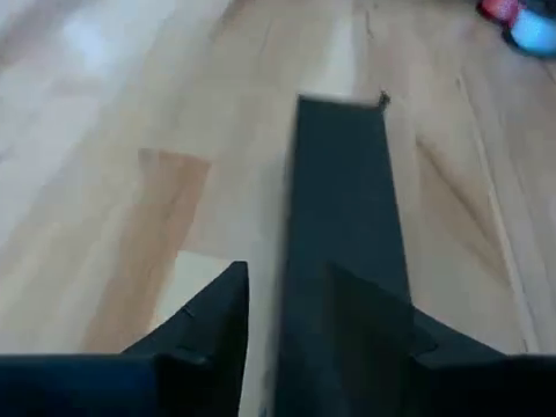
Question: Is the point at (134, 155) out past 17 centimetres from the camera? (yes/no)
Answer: Yes.

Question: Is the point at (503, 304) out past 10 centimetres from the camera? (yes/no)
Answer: Yes.

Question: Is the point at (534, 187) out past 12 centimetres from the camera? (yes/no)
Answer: Yes.

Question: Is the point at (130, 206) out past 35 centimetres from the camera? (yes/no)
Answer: No.

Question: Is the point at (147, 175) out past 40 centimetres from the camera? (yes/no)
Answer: No.

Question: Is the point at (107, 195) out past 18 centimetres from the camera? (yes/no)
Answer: Yes.

